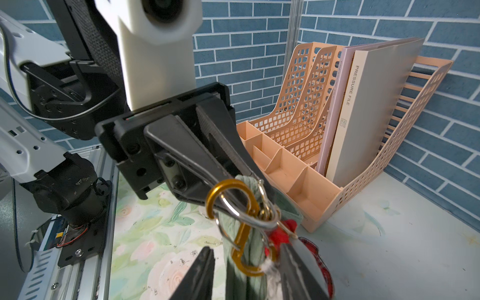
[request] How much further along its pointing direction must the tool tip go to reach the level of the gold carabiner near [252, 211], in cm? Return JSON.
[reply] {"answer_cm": 0.6}
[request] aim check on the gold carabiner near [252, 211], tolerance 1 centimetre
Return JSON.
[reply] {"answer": false}
